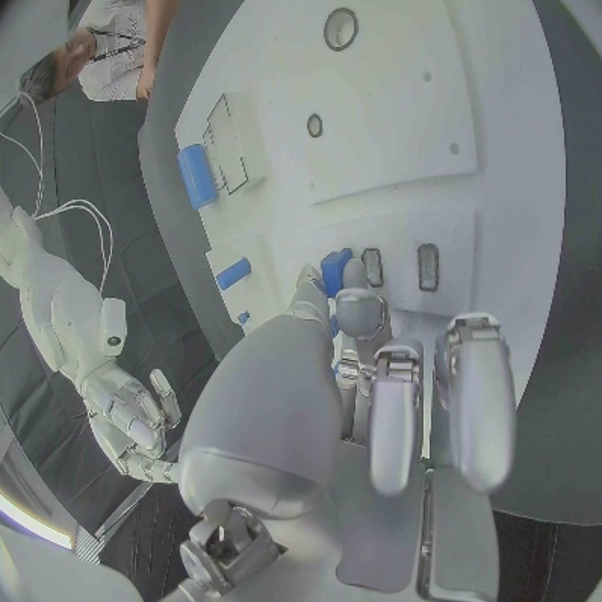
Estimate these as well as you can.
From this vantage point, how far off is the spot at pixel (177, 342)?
42.0 inches

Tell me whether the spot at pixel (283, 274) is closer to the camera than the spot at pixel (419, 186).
no

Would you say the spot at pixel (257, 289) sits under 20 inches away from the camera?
yes

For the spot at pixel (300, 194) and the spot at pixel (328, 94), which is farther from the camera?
the spot at pixel (300, 194)

